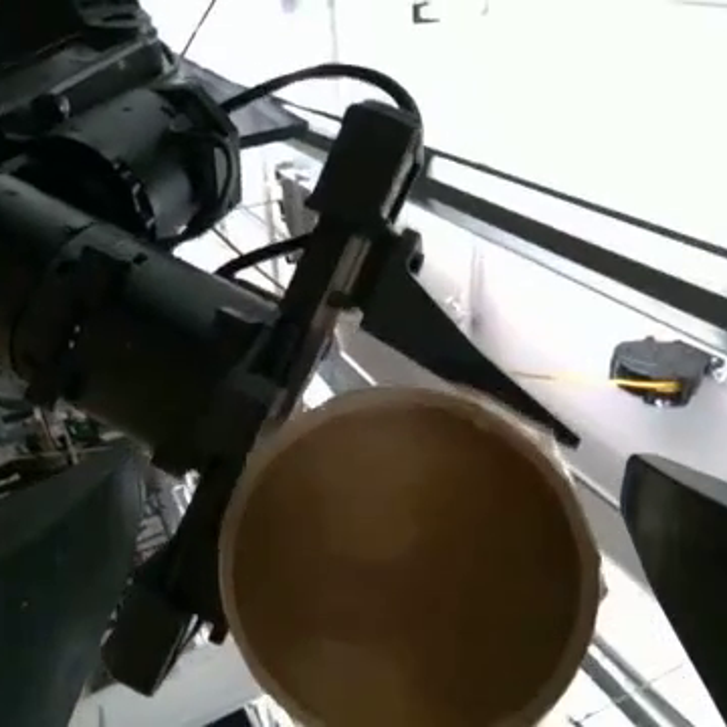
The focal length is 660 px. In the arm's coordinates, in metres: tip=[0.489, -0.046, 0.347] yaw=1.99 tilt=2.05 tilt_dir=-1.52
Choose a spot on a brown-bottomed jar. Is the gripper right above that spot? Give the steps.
Brown-bottomed jar: at (398, 544)
Going straight down, the gripper lands at: (352, 496)
Offset right in the picture ≈ 0.008 m
Offset up in the picture ≈ 0.006 m (measured in the arm's xy plane; from this camera angle, the point appears below the landing spot)
Picture right, in the arm's axes = (cos(yaw), sin(yaw)) = (cos(1.99), sin(1.99)) = (-0.407, 0.913)
Picture up, in the arm's axes = (-sin(yaw), cos(yaw)) = (-0.913, -0.407)
Move = offset right × picture right + offset up × picture up = 0.008 × (-0.407, 0.913) + 0.006 × (-0.913, -0.407) = (-0.009, 0.005) m
Goal = tip + move = (0.489, -0.046) + (-0.009, 0.005) = (0.480, -0.041) m
Length of the move = √((-0.009)² + 0.005²) = 0.010 m
Lined up (within 0.02 m)? 0.010 < 0.02, so yes
